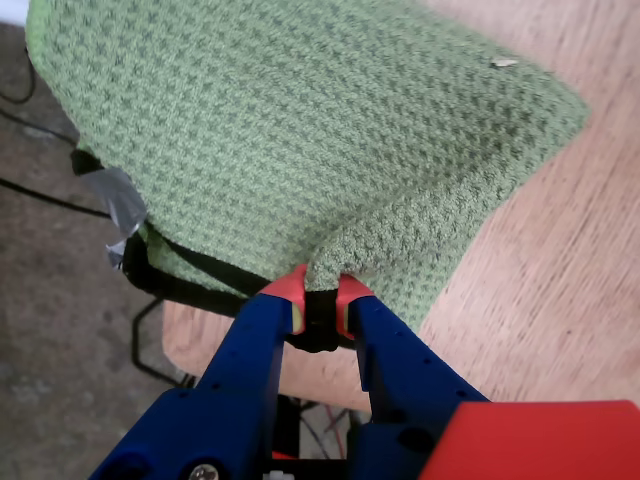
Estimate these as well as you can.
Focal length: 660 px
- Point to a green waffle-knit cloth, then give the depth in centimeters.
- 301,131, 20.4 cm
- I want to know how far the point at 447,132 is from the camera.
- about 20.8 cm
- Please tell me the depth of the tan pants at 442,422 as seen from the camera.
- no tan pants visible
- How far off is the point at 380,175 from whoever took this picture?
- about 21.1 cm
